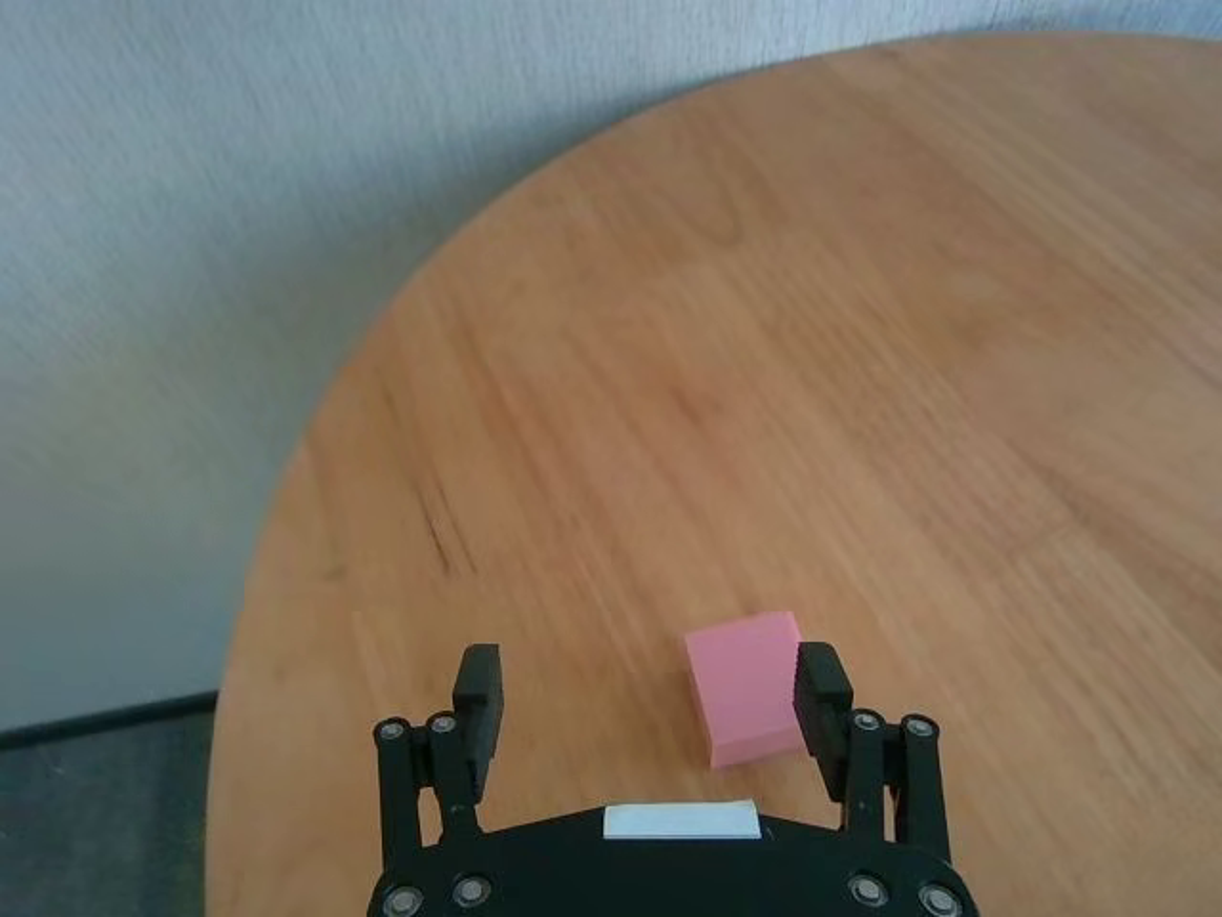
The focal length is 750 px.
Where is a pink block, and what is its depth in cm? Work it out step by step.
Pixel: (745, 660)
Edge pixels: (738, 621), (767, 755)
Size in pixels = √((767 - 738)² + (755 - 621)²) = 137 px
True size ≈ 3.7 cm
Depth = focal length × true size / size in pixels = 750 × 3.7 / 137 = 20.3 cm
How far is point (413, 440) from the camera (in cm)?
28.5
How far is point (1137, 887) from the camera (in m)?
0.19
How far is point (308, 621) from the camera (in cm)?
24.9
